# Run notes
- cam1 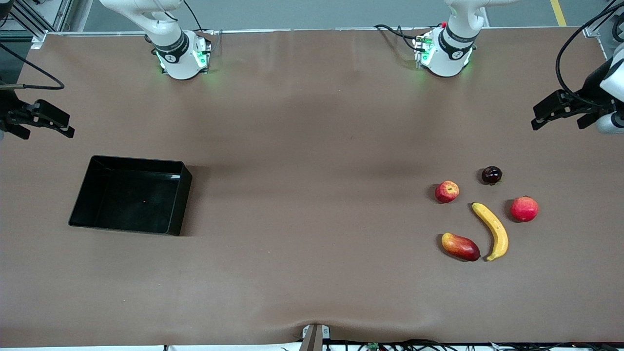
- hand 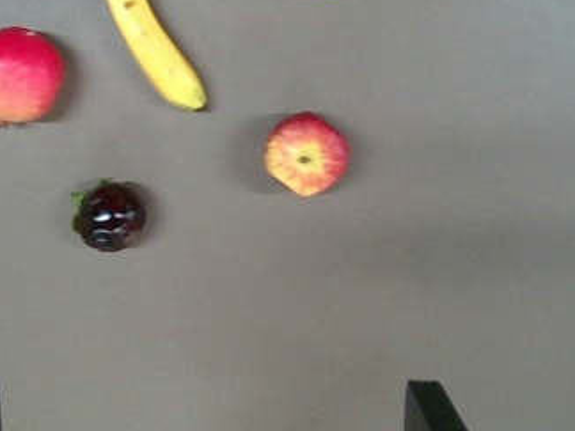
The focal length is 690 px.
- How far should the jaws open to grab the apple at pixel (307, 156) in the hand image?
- 6.8 centimetres
